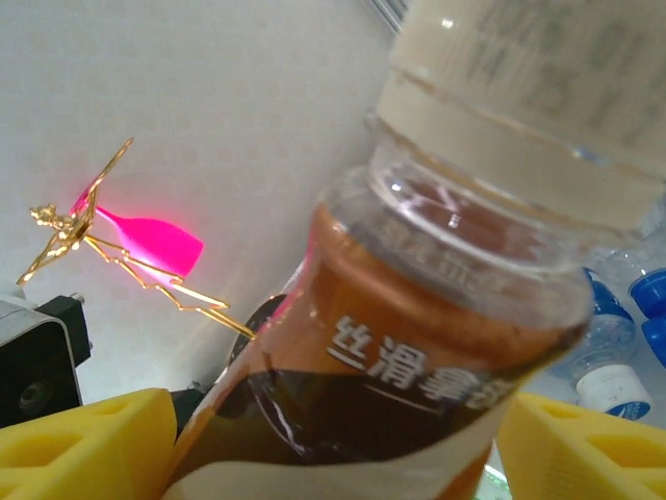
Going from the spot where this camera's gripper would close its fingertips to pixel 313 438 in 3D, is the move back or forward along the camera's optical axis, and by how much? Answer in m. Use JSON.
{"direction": "back", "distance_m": 0.026}

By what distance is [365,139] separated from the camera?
0.76m

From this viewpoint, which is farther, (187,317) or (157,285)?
(187,317)

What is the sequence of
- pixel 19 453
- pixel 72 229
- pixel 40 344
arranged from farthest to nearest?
pixel 72 229
pixel 40 344
pixel 19 453

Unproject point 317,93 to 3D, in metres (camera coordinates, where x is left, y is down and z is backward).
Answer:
(0.025, -0.274, -0.698)

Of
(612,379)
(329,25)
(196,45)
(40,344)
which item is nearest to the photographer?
(40,344)

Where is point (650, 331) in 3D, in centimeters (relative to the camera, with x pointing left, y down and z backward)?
(-17.9, 4.4, -22.8)

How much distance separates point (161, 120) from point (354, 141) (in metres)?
0.33

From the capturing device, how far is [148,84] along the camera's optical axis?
580 mm

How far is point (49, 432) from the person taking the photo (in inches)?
2.79

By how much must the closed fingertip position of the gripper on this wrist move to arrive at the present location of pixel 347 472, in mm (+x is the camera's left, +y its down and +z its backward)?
(-2, 0, 26)

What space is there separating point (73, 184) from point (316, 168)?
0.37 meters

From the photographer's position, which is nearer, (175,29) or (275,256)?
(175,29)

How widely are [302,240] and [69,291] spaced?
0.37m

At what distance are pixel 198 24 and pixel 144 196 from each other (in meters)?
0.26

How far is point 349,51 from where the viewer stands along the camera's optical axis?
27.83 inches

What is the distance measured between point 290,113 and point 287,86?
0.04 m

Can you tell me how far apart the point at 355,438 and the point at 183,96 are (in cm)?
64.0

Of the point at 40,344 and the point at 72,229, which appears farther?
the point at 72,229

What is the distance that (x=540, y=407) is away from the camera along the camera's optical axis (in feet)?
0.26

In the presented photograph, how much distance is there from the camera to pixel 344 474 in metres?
0.07

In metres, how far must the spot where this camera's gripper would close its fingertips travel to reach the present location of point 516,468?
0.04

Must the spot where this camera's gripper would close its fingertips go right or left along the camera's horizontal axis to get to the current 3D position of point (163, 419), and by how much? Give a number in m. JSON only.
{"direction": "left", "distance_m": 0.036}

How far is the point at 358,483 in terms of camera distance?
0.07 m

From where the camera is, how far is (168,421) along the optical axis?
0.282 ft

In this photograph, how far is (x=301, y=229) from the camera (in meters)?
0.74

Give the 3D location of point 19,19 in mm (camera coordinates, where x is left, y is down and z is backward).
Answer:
(382, -285, -497)
